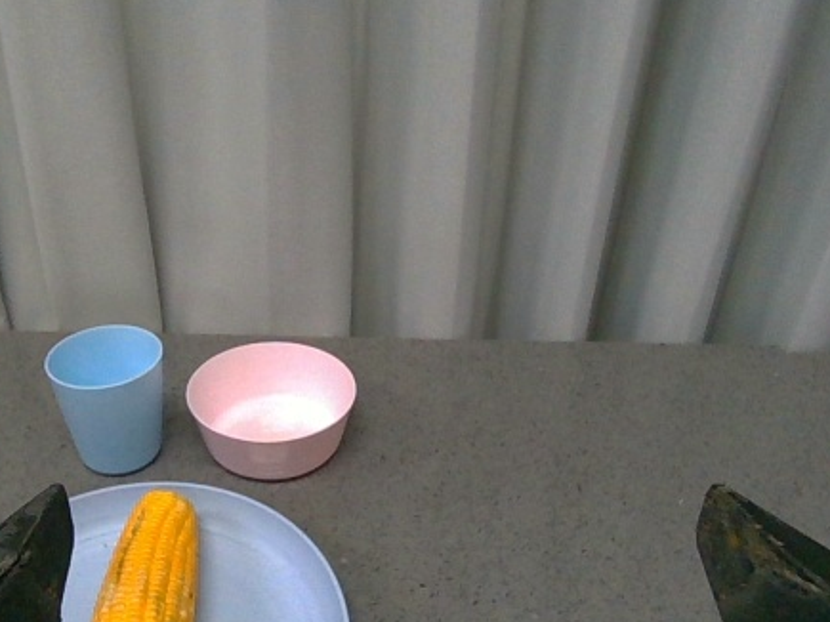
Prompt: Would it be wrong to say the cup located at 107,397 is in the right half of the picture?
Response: yes

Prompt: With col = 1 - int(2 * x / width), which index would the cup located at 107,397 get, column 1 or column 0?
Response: column 1

